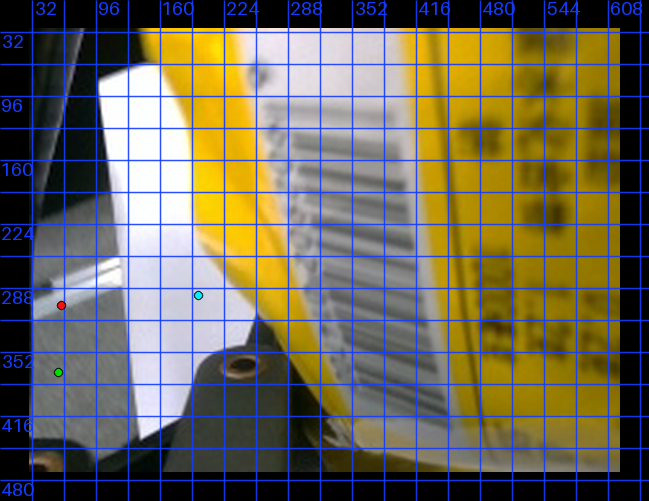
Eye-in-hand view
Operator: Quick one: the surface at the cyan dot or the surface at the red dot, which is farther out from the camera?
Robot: The surface at the red dot.
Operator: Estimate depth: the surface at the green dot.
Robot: 108.0 centimetres.
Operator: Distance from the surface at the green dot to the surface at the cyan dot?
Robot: 98.1 centimetres.
